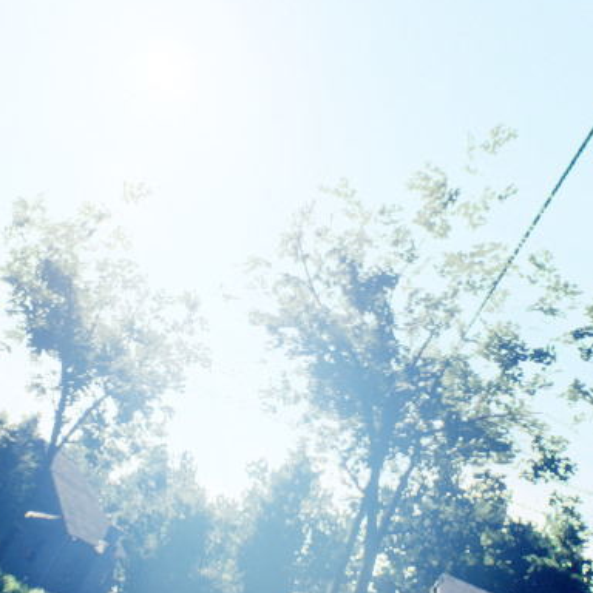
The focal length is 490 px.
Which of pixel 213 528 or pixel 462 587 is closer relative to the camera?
pixel 213 528

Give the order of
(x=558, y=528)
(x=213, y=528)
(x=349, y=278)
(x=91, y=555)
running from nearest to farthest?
(x=213, y=528) < (x=349, y=278) < (x=91, y=555) < (x=558, y=528)

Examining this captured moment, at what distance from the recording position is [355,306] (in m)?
21.3

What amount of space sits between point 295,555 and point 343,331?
44.0 meters

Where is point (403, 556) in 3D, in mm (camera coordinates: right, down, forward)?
(4759, 11979, 22161)

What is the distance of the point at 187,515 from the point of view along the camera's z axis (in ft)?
50.7

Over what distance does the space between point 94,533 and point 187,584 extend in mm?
20984

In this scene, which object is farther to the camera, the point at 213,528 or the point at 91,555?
the point at 91,555

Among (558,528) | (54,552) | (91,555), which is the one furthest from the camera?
(558,528)

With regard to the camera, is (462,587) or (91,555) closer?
(91,555)

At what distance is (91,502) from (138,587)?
22884 mm

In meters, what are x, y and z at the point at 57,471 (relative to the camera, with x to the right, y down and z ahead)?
(-15.89, 11.63, 29.52)

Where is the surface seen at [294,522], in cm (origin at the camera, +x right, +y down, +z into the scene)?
(-49, 2528, 5254)

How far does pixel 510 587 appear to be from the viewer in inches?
2396

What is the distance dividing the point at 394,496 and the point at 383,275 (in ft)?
34.6

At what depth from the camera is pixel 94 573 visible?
1162 inches

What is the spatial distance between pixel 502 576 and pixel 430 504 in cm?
1393

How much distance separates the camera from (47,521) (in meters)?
25.4

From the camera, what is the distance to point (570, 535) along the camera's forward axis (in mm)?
63388

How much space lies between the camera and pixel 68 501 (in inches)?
1132

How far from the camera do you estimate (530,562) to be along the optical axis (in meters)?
59.8

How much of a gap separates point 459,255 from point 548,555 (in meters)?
57.0

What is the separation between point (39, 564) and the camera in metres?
25.6
